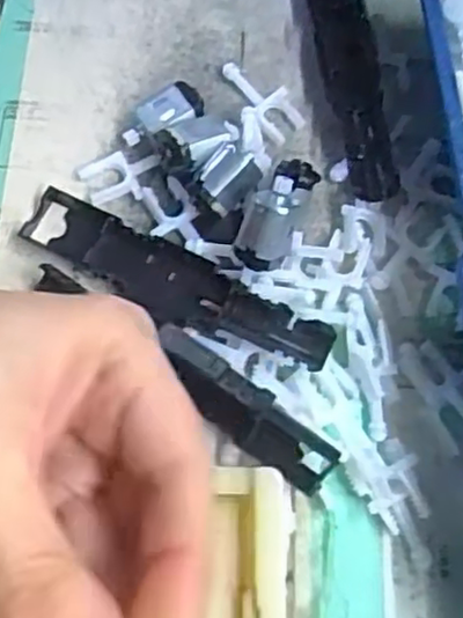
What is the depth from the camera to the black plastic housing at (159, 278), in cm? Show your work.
Edge pixels: (30, 217), (324, 363)
True span across the line of sight ≈ 11.9 cm
Apparent span = sqrt((324 - 30)^2 + (363 - 217)^2) = 328 px
Focal length ≈ 750 px
Depth = focal length * true span / apparent span = 750 * 11.9 / 328 = 27.2 cm
